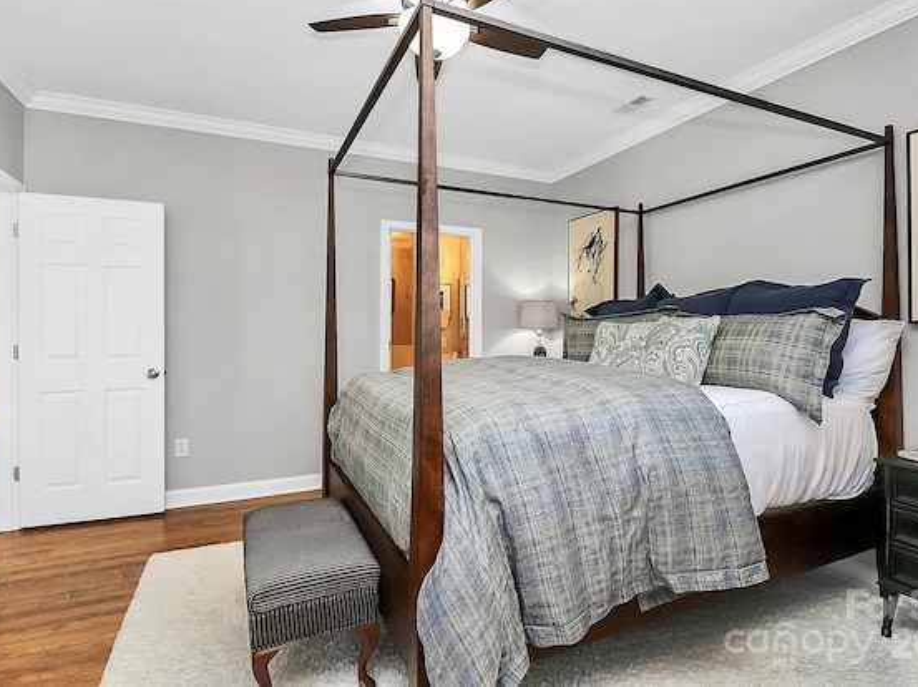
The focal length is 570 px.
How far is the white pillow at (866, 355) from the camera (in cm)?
238.3
